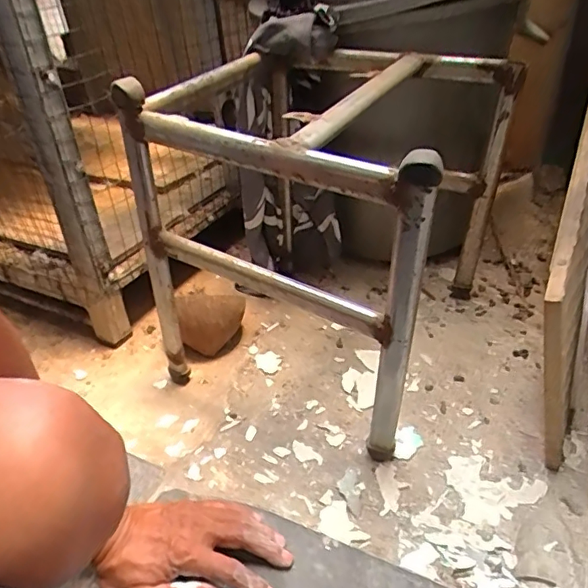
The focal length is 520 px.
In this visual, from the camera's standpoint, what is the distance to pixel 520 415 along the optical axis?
1.914 ft

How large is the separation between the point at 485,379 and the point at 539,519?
0.196 meters

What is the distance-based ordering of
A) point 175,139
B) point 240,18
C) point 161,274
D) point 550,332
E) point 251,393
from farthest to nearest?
point 240,18 > point 251,393 > point 161,274 > point 175,139 > point 550,332

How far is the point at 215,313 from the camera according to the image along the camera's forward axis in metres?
0.675

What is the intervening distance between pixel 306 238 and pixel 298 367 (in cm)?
23.2

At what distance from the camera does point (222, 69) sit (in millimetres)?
574

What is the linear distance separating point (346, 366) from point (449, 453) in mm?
175

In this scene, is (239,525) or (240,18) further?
(240,18)

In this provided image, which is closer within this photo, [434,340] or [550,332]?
[550,332]

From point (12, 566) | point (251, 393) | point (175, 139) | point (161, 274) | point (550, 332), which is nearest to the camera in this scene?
point (12, 566)

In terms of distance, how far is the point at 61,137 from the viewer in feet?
1.952

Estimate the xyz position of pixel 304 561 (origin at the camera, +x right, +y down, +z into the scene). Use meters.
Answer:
(0.009, 0.222, 0.434)

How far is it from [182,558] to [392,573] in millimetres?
168

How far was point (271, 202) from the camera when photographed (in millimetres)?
789

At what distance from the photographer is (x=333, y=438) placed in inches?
23.02

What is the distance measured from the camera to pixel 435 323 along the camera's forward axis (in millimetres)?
732

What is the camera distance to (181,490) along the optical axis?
1.639 ft

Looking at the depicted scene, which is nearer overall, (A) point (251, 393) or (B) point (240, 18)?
(A) point (251, 393)

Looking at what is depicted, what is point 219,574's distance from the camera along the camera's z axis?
0.400 metres

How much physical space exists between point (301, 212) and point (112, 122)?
60.4 centimetres

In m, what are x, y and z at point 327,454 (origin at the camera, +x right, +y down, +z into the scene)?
(0.036, 0.175, 0.569)

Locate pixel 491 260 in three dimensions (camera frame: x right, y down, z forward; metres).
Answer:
(0.321, -0.054, 0.848)

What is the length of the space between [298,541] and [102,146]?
1.025 meters
